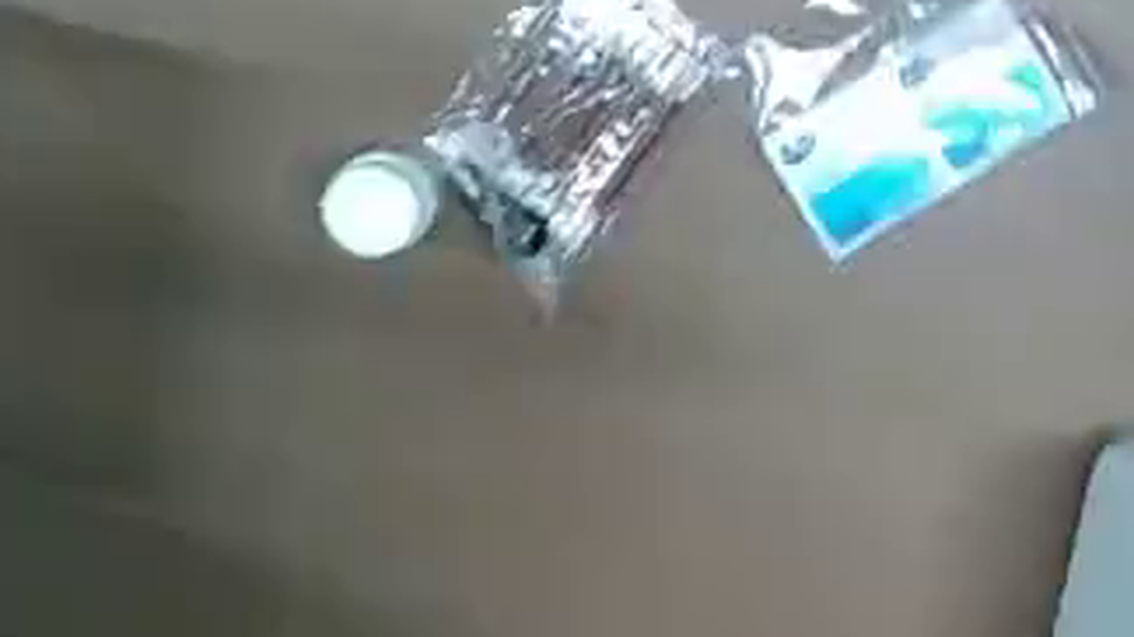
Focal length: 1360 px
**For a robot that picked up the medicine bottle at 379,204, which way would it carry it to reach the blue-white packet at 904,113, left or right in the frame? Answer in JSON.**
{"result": "right"}

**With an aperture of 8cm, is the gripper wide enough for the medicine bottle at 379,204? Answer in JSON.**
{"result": true}

